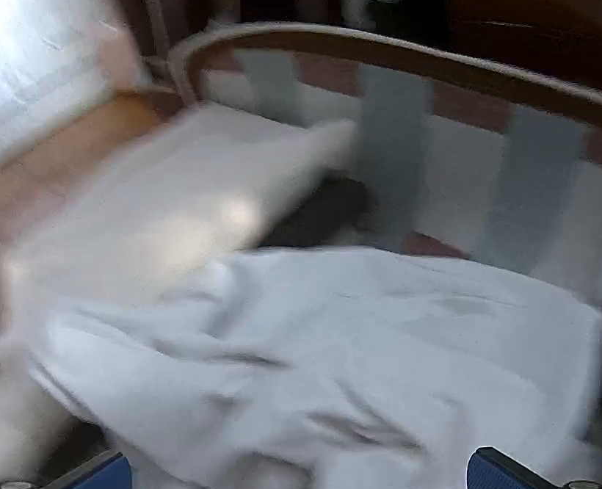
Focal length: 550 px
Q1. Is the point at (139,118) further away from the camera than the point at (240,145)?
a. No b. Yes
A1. b

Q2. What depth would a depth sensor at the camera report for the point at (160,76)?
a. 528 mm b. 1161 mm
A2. b

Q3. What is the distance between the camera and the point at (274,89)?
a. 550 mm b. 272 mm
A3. a

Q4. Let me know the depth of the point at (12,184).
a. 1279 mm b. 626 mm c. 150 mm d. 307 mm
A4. a

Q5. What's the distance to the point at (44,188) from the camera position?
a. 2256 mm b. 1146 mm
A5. b

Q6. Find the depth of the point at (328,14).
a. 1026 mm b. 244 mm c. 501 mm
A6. c

